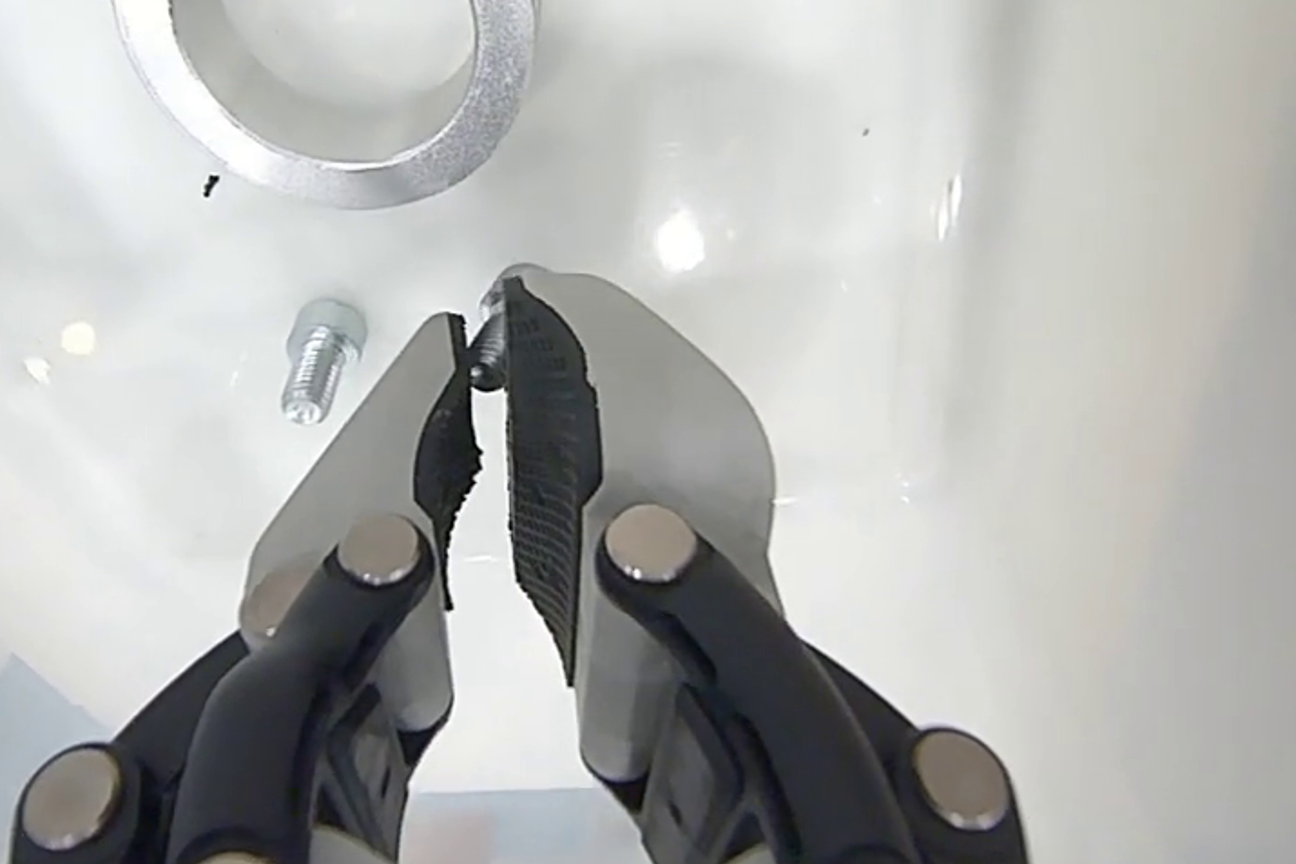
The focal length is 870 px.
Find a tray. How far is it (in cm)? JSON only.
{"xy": [1171, 134], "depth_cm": 12.3}
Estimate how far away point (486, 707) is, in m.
0.24
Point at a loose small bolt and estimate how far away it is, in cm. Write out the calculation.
Position in the image: (314, 352)
Endpoints: (287, 419), (346, 302)
Apparent size = sqrt((346 - 287)**2 + (419 - 302)**2) = 131 px
Physical size ~ 2.2 cm
Distance from the camera = focal length * physical size / apparent size = 870 * 2.2 / 131 = 14.6 cm
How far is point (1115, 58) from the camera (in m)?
0.12
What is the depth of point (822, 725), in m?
0.07
